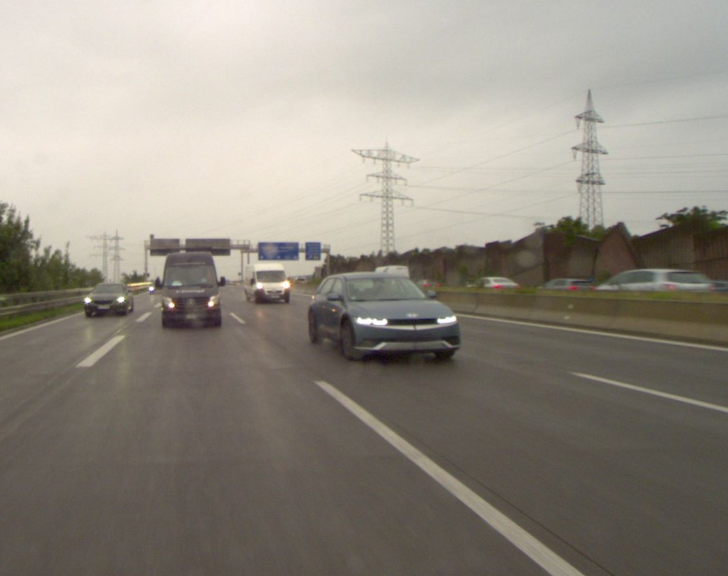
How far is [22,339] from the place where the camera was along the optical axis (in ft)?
49.0

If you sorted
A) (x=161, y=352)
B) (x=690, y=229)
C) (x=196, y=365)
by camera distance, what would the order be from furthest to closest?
(x=690, y=229)
(x=161, y=352)
(x=196, y=365)

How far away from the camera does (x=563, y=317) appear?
19077 mm

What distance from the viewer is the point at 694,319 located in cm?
1493

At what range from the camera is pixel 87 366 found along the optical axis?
10513mm

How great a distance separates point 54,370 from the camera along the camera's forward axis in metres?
10.0

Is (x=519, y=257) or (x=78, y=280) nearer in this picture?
(x=78, y=280)

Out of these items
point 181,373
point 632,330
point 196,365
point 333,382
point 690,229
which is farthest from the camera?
point 690,229

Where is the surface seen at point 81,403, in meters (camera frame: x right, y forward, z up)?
(-3.85, 7.39, -1.60)

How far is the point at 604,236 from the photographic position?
60.0 meters

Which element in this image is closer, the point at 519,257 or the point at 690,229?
the point at 690,229

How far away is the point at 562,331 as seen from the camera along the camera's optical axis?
17828mm

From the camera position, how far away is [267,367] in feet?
35.4

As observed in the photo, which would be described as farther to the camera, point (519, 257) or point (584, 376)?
point (519, 257)

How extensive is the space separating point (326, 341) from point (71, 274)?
165ft

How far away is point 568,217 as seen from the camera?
67.0 metres

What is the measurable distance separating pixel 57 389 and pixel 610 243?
161 feet

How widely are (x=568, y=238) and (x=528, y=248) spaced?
6044 millimetres

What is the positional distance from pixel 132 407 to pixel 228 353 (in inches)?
206

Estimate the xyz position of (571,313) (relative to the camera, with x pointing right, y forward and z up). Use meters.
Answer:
(5.27, 18.77, -0.70)

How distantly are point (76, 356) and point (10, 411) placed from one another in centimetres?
535

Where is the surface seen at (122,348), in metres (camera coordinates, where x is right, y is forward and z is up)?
(-5.82, 13.31, -1.47)

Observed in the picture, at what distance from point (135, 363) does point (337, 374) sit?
409cm
